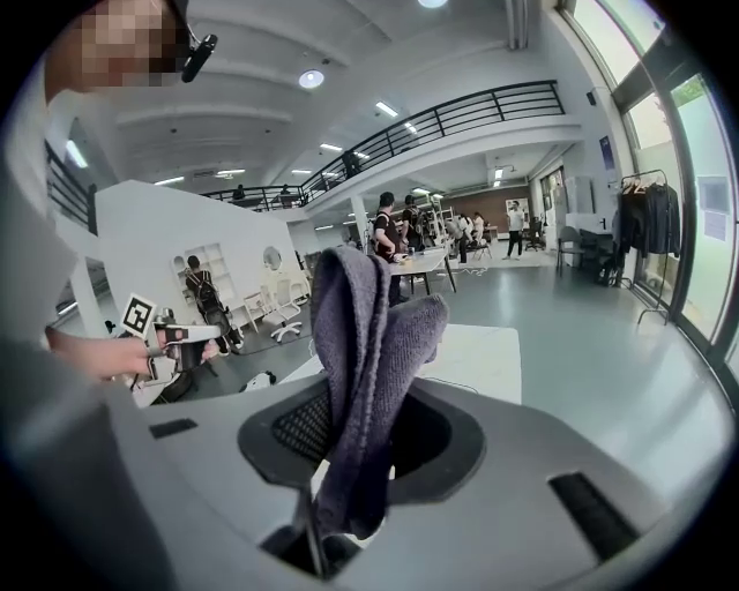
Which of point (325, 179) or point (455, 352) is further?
point (325, 179)

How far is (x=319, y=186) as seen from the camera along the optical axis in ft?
18.459

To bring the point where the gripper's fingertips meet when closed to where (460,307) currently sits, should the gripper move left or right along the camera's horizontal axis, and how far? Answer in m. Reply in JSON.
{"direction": "right", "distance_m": 1.273}

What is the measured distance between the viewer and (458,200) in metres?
5.660

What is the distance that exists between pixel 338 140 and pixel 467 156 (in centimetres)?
566.4

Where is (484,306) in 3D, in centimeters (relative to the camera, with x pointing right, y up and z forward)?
(154.9, -23.7, 203.3)

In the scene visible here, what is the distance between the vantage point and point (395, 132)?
3.421 meters

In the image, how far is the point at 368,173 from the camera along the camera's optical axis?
3.882m

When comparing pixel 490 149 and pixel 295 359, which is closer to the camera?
pixel 295 359

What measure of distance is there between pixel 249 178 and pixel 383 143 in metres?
6.598

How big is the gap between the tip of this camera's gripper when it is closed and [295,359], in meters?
2.206

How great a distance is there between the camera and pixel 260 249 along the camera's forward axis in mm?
3500

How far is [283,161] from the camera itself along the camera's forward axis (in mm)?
6143

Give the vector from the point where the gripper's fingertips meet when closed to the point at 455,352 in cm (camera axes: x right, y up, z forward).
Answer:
(29.3, -15.5, 40.1)

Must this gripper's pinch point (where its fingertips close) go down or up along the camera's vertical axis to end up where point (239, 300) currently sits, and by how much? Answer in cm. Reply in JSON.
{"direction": "down", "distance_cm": 19.2}

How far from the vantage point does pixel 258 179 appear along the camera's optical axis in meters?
6.712

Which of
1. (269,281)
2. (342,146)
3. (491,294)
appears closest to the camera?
(491,294)

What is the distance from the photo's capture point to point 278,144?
5115mm

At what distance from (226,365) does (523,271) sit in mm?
5322

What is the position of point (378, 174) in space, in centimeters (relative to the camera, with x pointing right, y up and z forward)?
(27.6, 281.2, 384.0)

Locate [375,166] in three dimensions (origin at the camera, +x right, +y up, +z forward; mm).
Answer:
(214, 2945, 3692)

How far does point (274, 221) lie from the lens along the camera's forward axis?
12.479ft

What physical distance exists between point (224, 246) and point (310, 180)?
4.127 meters

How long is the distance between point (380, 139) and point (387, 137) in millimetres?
619

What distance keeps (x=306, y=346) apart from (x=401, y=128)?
5.098 meters

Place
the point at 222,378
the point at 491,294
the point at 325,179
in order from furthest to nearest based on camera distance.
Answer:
the point at 325,179, the point at 491,294, the point at 222,378

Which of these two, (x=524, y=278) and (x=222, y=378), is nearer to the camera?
(x=222, y=378)
